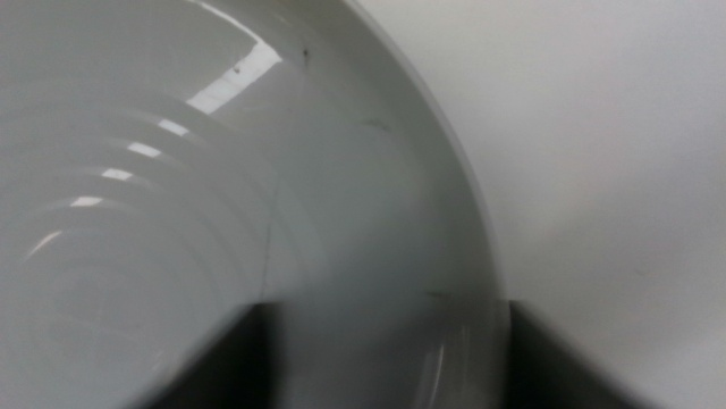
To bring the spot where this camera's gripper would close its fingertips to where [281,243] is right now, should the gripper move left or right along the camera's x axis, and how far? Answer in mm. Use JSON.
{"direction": "left", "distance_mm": 25}

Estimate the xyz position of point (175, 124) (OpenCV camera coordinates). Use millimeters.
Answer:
(-41, -19, 117)

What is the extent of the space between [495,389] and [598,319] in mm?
35

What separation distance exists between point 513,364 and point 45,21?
0.122 meters

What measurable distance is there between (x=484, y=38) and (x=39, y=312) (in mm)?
122

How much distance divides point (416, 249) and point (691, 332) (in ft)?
0.223

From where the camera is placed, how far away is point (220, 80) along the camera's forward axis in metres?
0.115

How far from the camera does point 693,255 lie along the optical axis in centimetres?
11.9

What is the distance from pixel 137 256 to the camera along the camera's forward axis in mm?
120

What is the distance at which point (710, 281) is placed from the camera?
12.0 centimetres

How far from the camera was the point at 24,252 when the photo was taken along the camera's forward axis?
12.2cm

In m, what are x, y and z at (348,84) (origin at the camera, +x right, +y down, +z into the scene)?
(-0.001, -0.027, 0.115)

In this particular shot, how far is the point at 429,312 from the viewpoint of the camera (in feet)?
0.393

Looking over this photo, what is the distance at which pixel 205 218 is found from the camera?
119mm

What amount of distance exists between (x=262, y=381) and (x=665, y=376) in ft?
0.311

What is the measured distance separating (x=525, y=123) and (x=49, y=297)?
119 mm

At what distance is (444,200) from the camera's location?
118 mm

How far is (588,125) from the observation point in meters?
0.115

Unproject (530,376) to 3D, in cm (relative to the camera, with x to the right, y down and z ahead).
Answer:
(2.9, 2.8, 8.6)

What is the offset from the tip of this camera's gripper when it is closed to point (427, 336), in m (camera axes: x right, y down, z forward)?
(0.009, -0.002, 0.001)

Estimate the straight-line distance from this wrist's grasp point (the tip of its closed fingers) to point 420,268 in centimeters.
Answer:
1.9
